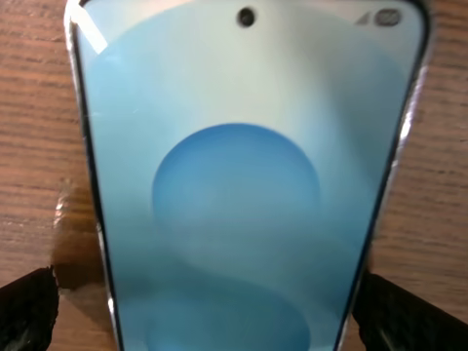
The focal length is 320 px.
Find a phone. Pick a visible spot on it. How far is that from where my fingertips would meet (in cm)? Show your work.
Where the fingertips would meet: at (208, 288), depth ≈ 9.5 cm
Phone: at (246, 97), depth ≈ 6.5 cm
Forward = object depth - fingertip depth = 6.5 - 9.5 = -3.0 cm
Right of the fingertips ≈ 0.8 cm
Down from the fingertips ≈ -5.0 cm
Straight-line distance = √(forward² + right² + down²) = √((-3.0)² + 0.8² + (-5.0)²) = 5.9 cm
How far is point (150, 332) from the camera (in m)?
0.097
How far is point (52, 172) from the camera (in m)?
0.084
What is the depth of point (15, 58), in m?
0.072
